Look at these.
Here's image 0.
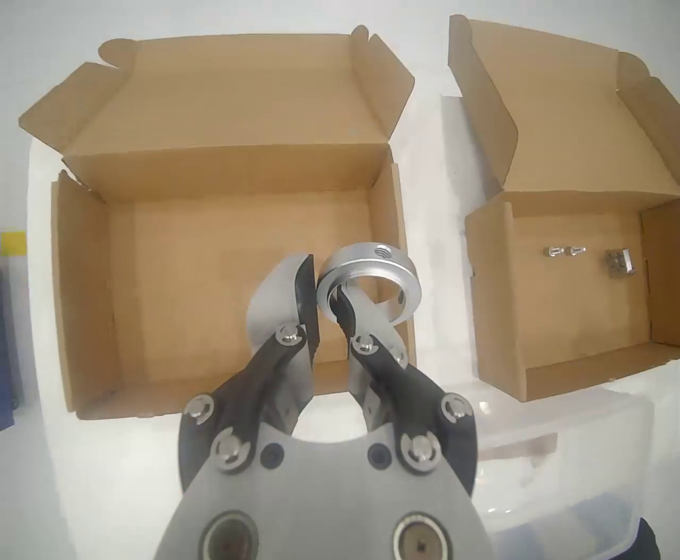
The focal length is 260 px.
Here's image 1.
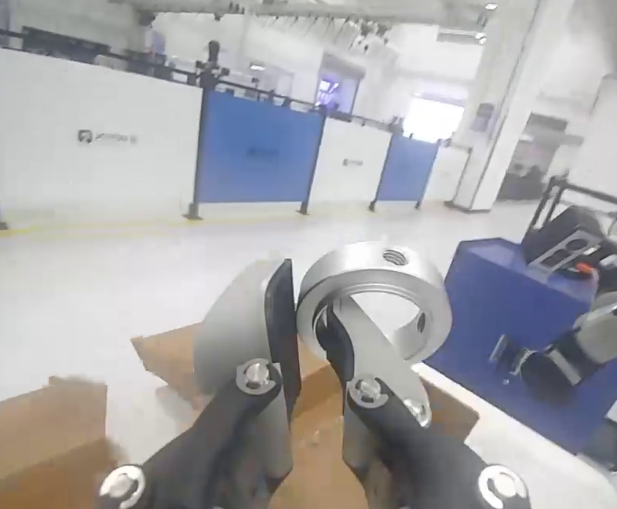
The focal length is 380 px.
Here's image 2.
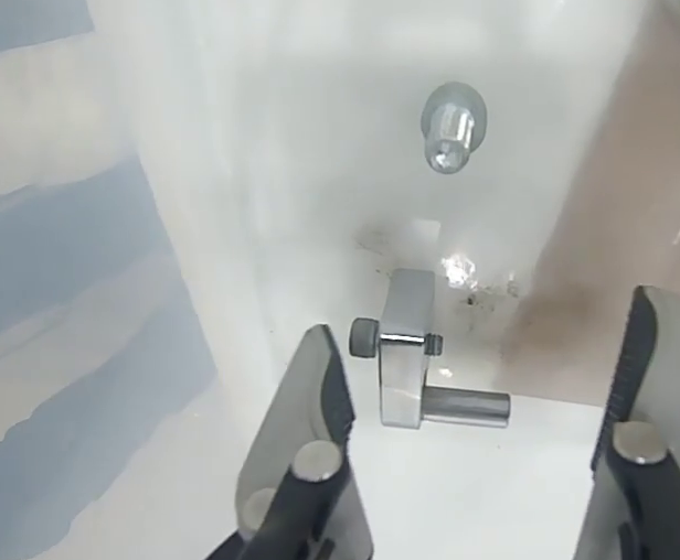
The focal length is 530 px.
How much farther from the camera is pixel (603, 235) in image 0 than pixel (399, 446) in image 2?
16.2cm
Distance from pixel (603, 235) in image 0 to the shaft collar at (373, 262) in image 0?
roughly 44.4cm
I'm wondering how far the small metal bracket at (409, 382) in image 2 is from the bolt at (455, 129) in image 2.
roughly 5.4cm
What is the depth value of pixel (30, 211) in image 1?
roughly 268.4cm
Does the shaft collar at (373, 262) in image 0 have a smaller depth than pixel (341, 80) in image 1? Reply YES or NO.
YES
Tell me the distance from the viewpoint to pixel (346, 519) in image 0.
roughly 4.9cm
